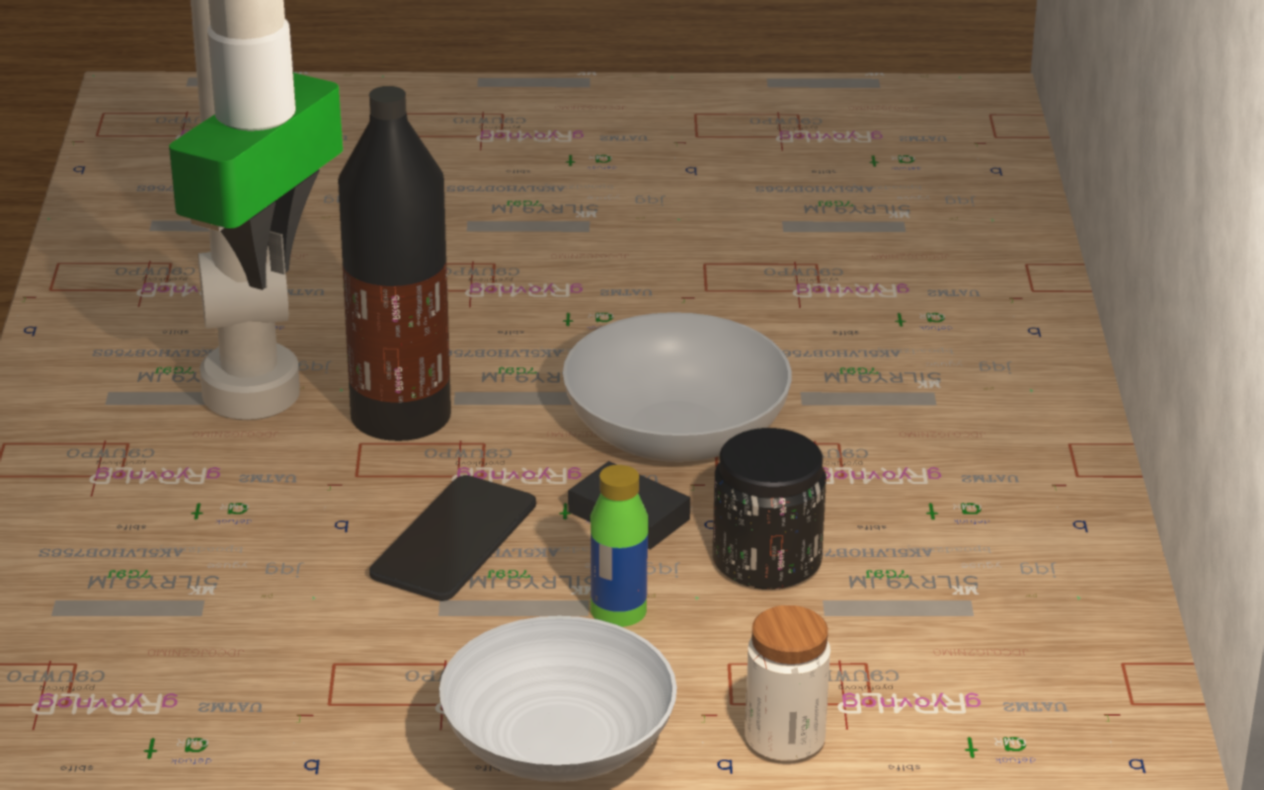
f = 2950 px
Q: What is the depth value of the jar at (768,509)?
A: roughly 2.3 m
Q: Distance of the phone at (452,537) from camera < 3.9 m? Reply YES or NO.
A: YES
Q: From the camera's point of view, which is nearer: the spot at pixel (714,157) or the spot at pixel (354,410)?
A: the spot at pixel (354,410)
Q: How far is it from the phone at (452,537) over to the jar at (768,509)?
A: roughly 0.3 m
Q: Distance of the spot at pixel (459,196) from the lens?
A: roughly 2.9 m
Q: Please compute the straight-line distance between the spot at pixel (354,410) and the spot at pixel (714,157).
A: roughly 0.6 m
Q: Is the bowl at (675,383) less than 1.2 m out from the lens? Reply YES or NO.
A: NO
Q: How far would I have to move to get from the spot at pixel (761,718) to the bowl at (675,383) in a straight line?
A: roughly 0.5 m
